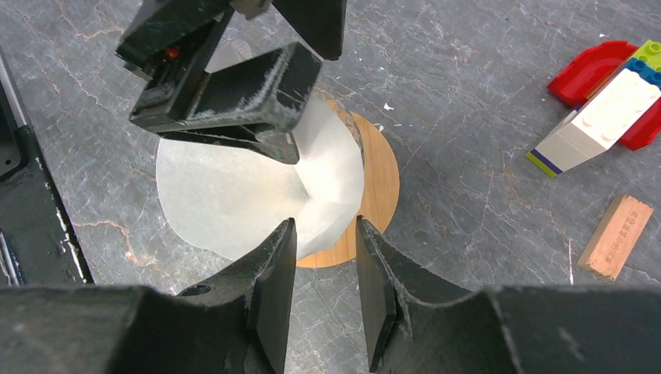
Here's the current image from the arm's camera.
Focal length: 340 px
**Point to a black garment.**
Not found.

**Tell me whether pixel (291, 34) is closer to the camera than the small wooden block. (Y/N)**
N.

